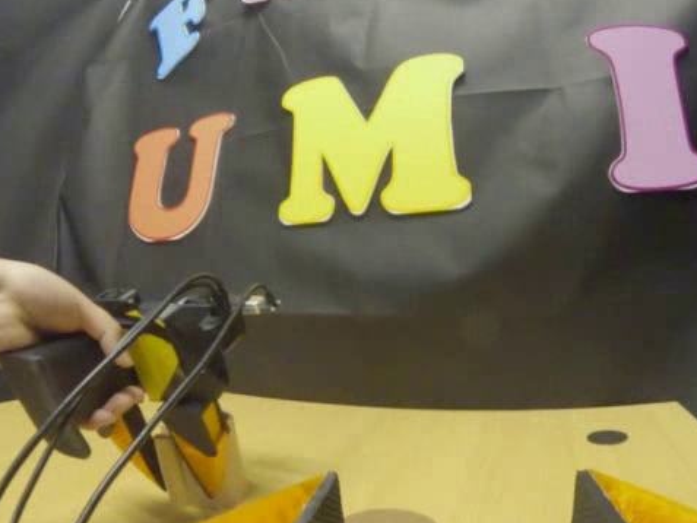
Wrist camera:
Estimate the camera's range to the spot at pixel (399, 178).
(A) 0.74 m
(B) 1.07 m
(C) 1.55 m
(A) 0.74 m
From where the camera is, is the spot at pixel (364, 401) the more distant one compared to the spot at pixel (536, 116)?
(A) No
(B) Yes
(B) Yes
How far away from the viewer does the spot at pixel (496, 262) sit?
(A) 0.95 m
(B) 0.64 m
(B) 0.64 m
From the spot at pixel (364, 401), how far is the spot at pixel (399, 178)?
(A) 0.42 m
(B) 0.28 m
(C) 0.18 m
(A) 0.42 m
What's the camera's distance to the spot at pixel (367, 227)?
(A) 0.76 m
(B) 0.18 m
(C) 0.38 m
(A) 0.76 m
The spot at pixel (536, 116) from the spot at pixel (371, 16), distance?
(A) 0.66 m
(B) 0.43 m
(B) 0.43 m
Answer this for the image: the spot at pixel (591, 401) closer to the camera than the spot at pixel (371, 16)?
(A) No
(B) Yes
(B) Yes
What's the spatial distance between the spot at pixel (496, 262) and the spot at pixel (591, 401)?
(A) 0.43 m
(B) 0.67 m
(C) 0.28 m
(C) 0.28 m
